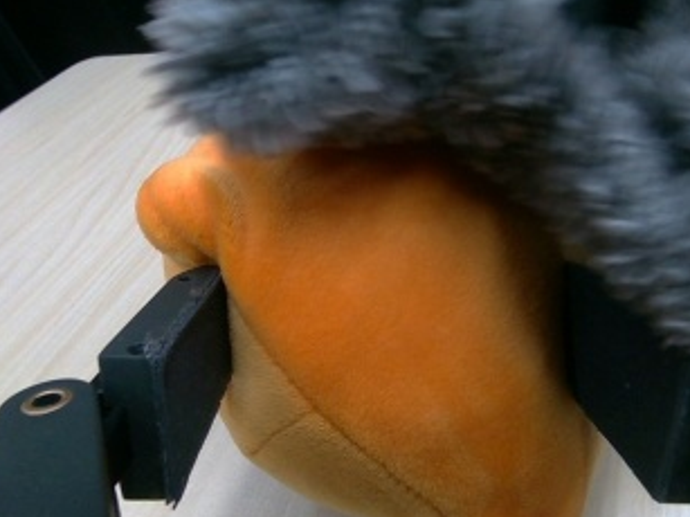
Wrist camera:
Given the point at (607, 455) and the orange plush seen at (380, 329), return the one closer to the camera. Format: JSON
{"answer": "orange plush seen at (380, 329)"}
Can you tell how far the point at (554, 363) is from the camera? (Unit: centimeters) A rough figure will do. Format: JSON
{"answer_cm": 8}
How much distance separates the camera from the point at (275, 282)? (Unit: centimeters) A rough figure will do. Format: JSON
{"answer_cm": 8}
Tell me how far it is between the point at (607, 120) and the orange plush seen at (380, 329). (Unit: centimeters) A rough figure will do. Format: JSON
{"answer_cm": 4}
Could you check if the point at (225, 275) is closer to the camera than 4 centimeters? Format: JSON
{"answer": false}
